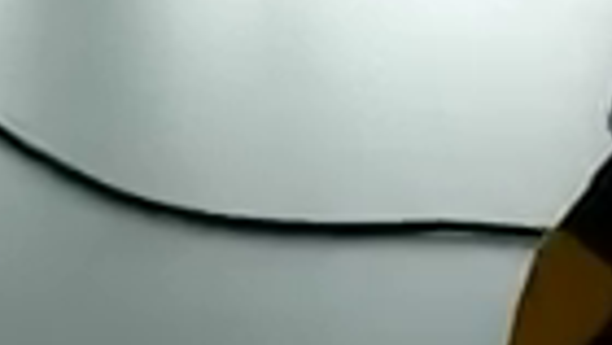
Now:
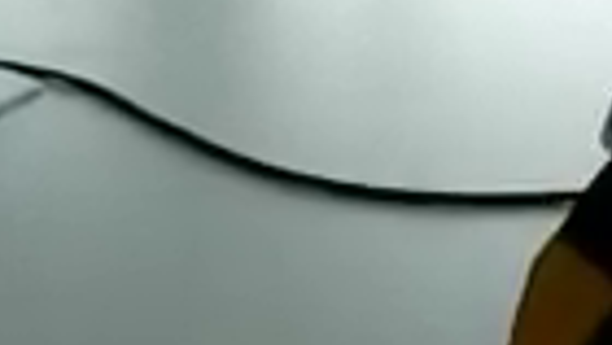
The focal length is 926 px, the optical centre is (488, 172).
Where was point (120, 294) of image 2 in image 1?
[11, 315]
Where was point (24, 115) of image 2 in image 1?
out of view
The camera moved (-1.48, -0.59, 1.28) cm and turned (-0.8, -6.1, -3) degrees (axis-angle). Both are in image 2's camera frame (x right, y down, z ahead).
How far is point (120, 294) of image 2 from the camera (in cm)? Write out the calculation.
In image 1: (11, 315)
Lens distortion: too large to triangulate
Depth by eye ≈ 40.3 cm
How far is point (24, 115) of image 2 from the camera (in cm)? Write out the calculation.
In image 1: out of view, so can't triangulate
Depth by eye ≈ 53.9 cm
